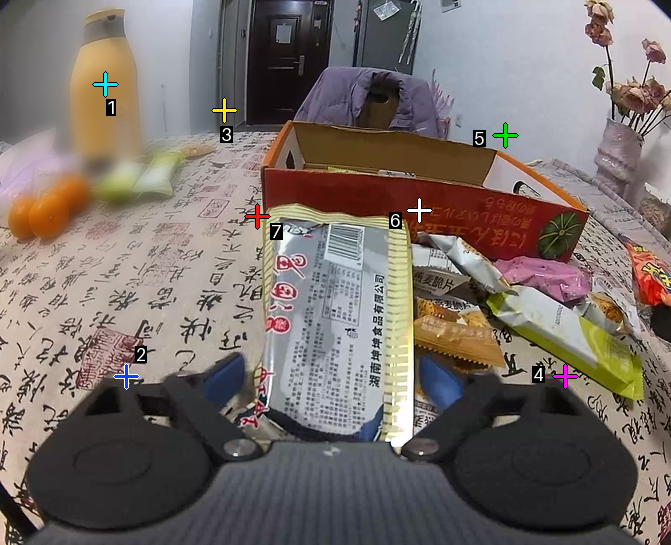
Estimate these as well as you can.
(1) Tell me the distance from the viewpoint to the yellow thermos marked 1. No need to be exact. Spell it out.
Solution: Thirty-four centimetres.
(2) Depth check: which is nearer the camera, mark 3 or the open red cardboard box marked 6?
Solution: The open red cardboard box marked 6.
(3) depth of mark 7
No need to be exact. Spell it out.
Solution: Thirty centimetres.
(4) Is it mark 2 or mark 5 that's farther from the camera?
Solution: Mark 5.
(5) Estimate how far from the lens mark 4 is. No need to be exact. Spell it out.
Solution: Seventeen centimetres.
